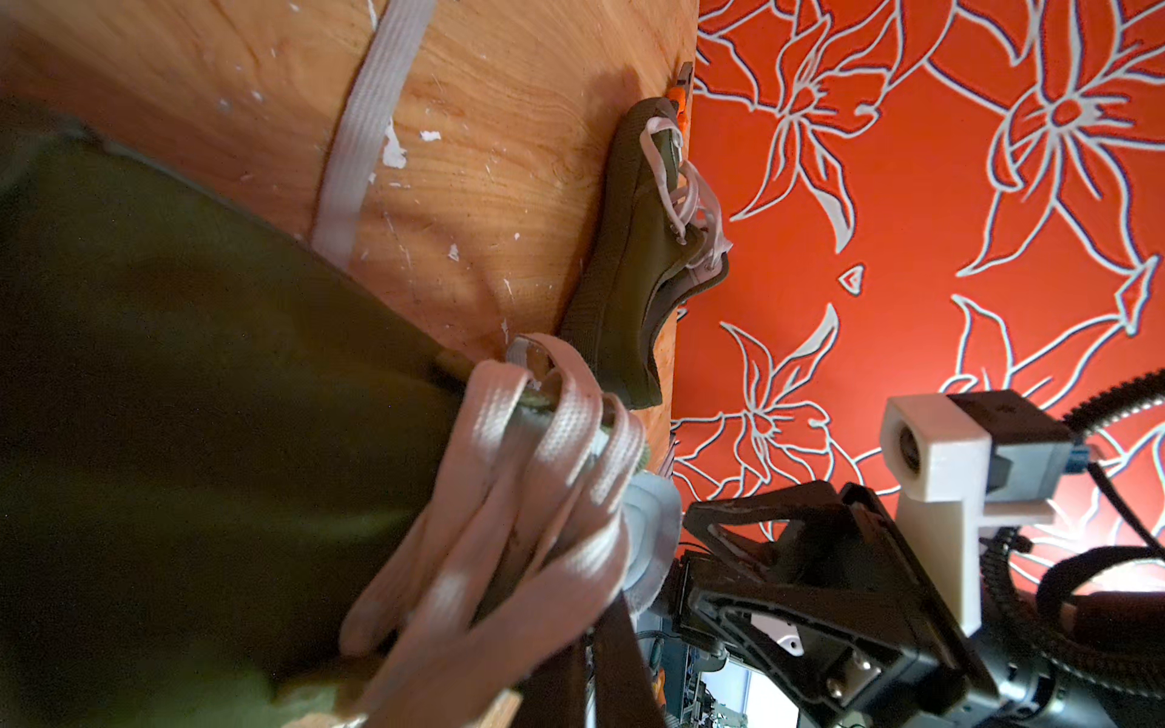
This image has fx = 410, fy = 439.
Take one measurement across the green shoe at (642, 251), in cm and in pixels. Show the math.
True span ~ 10.8 cm
Edge pixels: (596, 239), (726, 275)
Span in pixels = sqrt((726 - 596)**2 + (275 - 239)**2) = 135 px
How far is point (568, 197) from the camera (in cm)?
27.2
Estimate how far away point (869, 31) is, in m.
0.57
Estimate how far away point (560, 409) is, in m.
0.09
